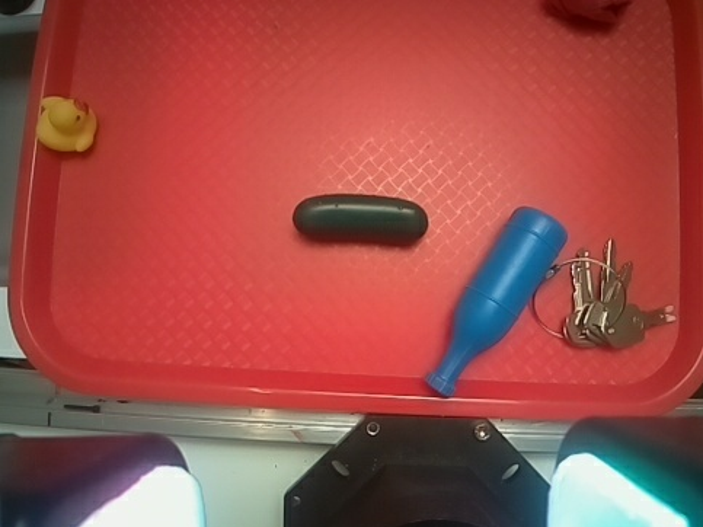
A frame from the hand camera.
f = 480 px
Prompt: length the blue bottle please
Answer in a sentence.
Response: Lengthwise, the blue bottle comes in at around 0.110 m.

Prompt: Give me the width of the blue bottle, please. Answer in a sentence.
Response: The estimated width of the blue bottle is 0.031 m.

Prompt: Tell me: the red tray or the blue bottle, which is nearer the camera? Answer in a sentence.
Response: Between the red tray and the blue bottle, the one that comes first in depth is the blue bottle.

